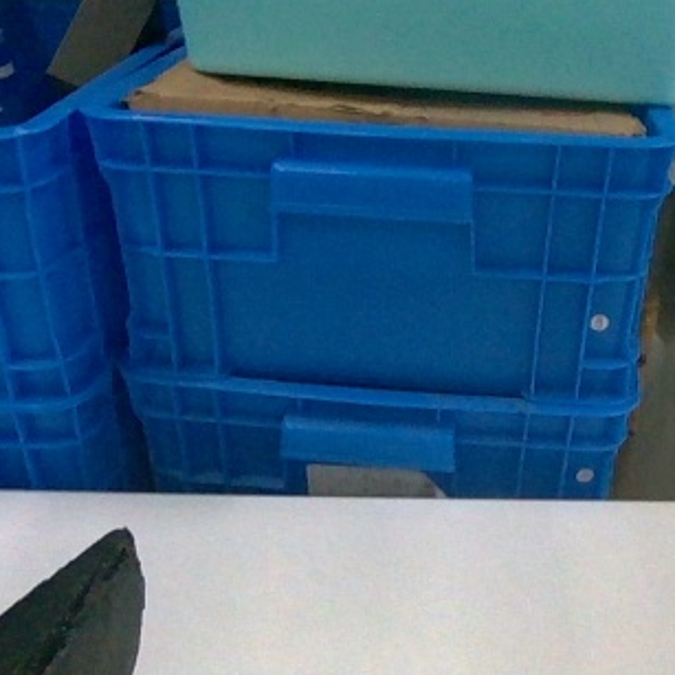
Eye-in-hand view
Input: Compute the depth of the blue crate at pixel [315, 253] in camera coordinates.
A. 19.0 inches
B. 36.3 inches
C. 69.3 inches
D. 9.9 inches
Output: A
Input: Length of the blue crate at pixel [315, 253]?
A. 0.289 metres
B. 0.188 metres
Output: A
